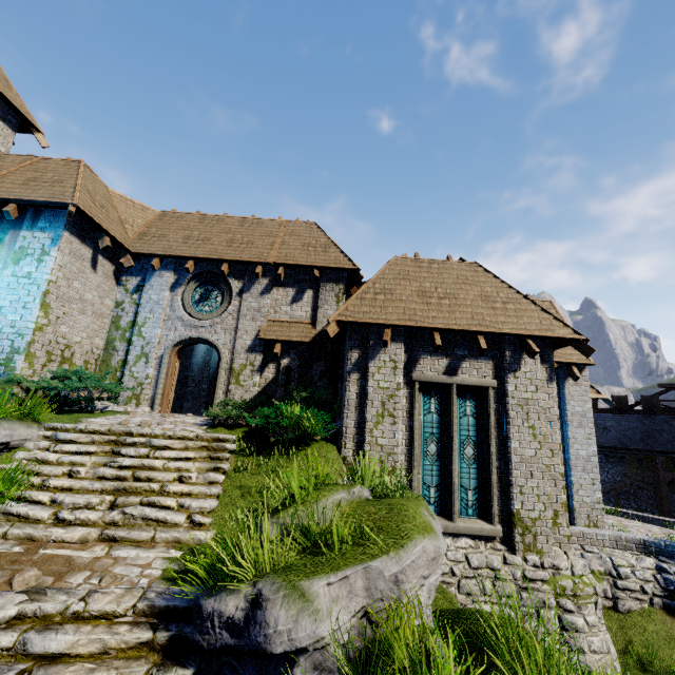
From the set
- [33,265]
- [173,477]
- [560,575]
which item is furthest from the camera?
[33,265]

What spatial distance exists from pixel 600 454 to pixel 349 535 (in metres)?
32.8

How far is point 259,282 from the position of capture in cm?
1314

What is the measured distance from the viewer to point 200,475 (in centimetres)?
747

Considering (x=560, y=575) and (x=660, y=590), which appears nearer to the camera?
(x=560, y=575)

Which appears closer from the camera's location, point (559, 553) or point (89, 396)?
point (559, 553)

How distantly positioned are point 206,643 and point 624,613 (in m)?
10.8

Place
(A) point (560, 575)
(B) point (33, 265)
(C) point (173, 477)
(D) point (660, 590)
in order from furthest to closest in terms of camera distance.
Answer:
1. (B) point (33, 265)
2. (D) point (660, 590)
3. (A) point (560, 575)
4. (C) point (173, 477)

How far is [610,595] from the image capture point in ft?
29.0

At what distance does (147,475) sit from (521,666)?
695cm

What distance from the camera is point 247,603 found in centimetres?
374

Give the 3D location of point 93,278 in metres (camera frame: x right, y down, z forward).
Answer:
(-8.57, -2.05, 11.84)

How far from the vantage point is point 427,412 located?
942 cm

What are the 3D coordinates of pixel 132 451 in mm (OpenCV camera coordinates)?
(-4687, 2614, 7711)

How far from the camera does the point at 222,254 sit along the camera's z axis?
13.2 meters

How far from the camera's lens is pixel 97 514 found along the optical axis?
6078 millimetres

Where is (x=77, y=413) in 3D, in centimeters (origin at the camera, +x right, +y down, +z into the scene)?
(-759, 223, 986)

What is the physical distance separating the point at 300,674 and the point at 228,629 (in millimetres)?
908

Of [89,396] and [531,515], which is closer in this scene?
[531,515]

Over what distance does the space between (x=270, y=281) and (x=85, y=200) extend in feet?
21.2

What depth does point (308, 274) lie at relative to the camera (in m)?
13.5

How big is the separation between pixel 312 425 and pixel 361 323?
3038 mm

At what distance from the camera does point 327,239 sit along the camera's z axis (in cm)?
1456
